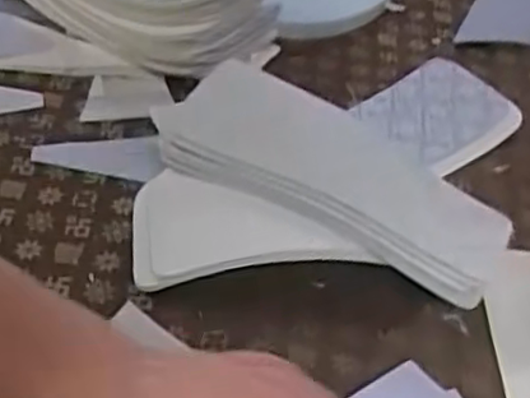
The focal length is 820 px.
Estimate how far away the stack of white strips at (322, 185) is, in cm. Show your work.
Edges: (133, 208), (512, 231)
True size ~ 32.5 cm
Size in the image = sqrt((512 - 133)**2 + (231 - 208)**2) = 380 px
Depth = focal length * true size / size in the image = 820 * 32.5 / 380 = 70.1 cm
